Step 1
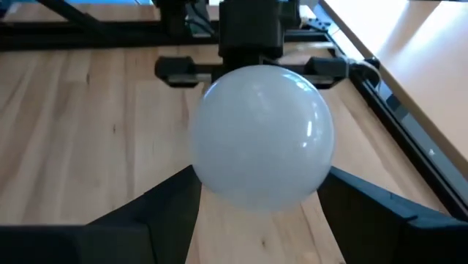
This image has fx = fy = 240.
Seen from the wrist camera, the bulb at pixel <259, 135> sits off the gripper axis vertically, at 1.0 in up.
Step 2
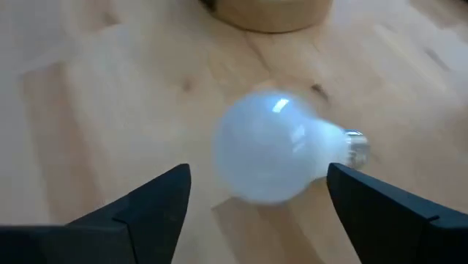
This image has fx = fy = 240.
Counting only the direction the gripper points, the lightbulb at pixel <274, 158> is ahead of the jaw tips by 0.7 in.
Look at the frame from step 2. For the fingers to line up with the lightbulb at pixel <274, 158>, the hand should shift 0.3 in right.
